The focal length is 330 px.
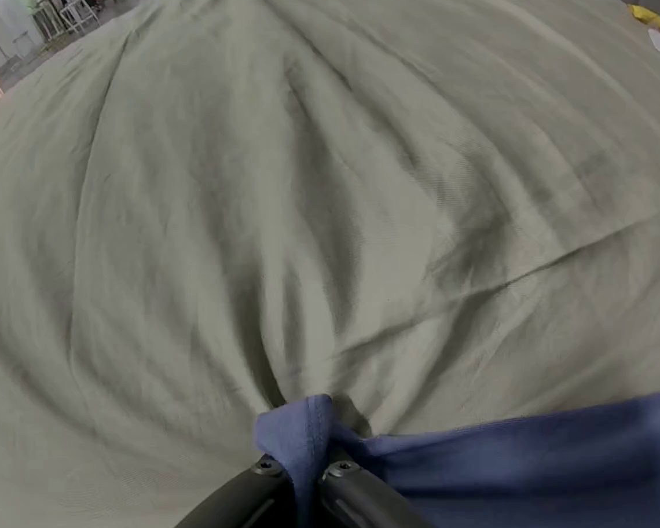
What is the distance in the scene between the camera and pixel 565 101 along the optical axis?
0.152 m

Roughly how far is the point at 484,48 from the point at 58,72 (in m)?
0.513

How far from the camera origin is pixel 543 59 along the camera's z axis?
7.12 inches

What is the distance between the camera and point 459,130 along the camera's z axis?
0.449ft

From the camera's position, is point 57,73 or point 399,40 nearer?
point 399,40

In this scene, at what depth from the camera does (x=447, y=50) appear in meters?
0.181

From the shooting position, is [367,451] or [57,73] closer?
[367,451]

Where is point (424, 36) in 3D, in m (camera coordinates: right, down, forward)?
(0.068, -0.161, 0.193)

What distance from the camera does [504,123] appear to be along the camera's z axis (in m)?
0.139

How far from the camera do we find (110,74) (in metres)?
0.230

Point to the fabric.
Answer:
[593, 506]

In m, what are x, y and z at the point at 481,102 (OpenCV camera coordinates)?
(0.078, -0.084, 0.148)

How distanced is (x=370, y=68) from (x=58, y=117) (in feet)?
0.890

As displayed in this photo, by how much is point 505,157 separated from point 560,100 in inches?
3.39

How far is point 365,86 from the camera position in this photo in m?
0.158

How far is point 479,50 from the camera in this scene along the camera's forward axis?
0.182 meters

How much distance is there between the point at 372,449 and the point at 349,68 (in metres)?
0.188

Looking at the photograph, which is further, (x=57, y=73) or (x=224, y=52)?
(x=57, y=73)
